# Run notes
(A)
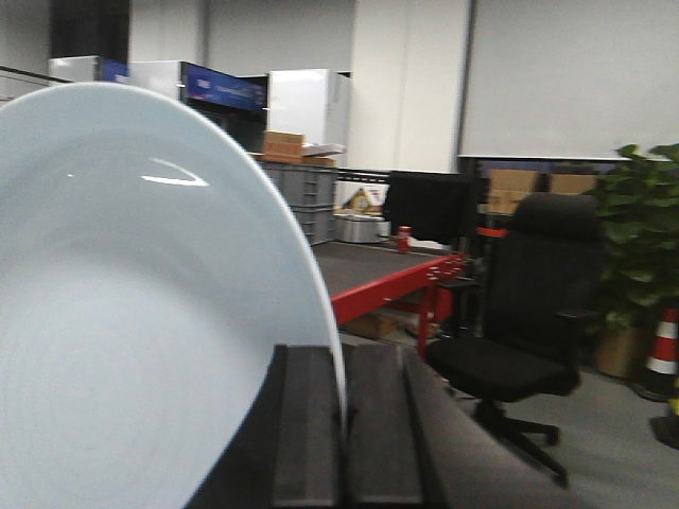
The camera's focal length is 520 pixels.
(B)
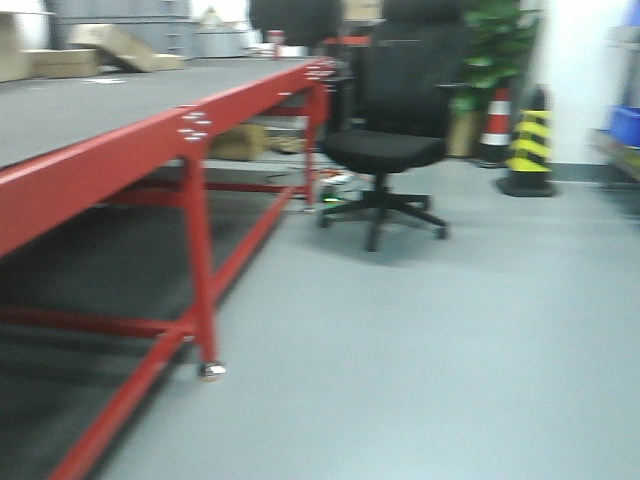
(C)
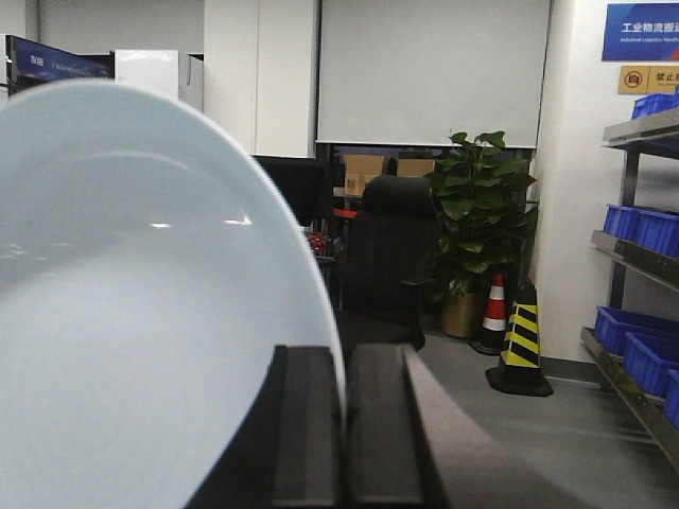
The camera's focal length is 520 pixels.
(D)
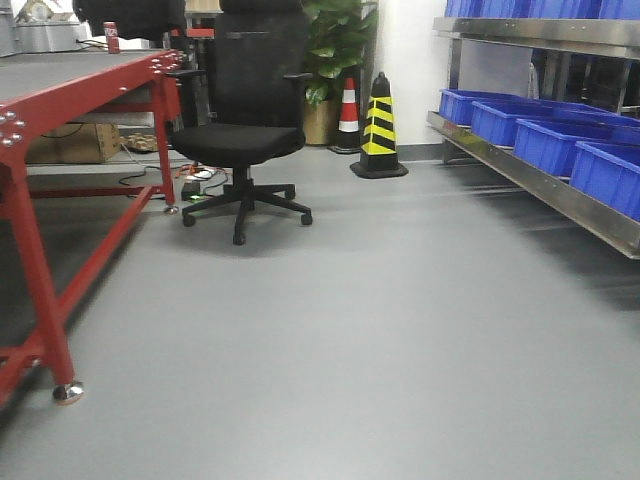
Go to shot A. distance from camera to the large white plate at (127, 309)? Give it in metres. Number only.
0.164

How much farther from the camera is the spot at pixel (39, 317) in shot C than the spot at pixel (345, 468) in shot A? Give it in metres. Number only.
0.082

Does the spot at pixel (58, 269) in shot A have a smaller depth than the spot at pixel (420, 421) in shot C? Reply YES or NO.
NO

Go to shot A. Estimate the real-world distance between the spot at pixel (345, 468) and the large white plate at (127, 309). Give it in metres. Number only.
0.108

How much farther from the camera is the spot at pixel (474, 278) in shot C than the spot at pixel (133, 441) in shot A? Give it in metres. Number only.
2.967

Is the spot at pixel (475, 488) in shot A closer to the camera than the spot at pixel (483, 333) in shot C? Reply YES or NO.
YES

